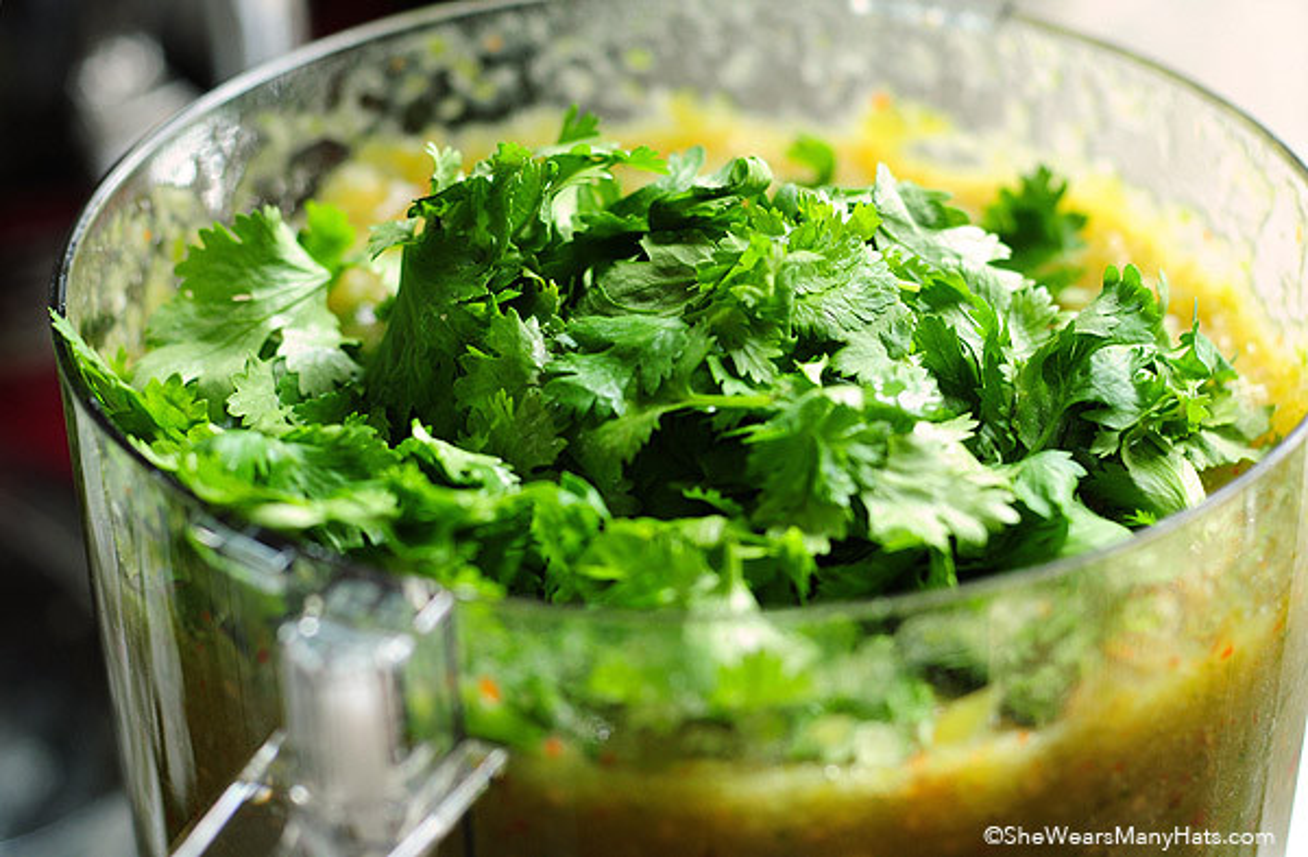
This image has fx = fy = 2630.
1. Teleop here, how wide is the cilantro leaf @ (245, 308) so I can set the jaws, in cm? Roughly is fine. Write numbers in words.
Three centimetres
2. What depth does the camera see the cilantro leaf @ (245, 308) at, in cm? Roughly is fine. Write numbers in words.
Thirty-nine centimetres
